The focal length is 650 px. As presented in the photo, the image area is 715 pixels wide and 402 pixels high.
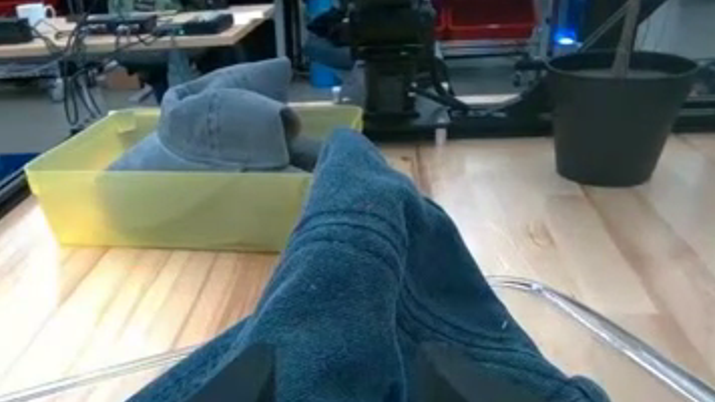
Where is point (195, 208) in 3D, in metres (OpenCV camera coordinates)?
(-0.125, 0.006, 0.493)

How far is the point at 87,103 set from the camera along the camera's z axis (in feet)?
9.910

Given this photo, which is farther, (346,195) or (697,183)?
(697,183)

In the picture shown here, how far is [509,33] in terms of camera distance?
13.359 ft

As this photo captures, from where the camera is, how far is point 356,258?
0.546ft

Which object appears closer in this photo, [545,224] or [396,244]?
[396,244]

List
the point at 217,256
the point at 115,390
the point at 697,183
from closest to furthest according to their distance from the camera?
the point at 115,390
the point at 217,256
the point at 697,183

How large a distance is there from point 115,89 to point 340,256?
3537 mm

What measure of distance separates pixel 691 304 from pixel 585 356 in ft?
0.328

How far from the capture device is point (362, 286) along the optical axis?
0.164 meters

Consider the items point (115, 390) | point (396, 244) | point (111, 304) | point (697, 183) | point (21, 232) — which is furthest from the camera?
point (697, 183)

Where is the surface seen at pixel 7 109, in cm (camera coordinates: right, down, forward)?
(-221.8, -58.3, 396.1)

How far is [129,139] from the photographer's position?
670 mm

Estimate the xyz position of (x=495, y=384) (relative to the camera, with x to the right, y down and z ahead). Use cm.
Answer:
(1.8, 2.4, 8.6)

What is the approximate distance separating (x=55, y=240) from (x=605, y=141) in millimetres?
484

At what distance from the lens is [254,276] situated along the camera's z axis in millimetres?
469

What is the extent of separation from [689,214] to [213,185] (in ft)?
1.263

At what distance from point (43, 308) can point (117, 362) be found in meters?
0.099

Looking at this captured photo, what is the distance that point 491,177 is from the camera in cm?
64.2

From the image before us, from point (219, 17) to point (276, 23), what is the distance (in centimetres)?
42.8

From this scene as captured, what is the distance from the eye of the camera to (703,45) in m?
0.747

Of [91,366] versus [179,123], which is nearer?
[91,366]

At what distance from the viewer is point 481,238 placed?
520 millimetres
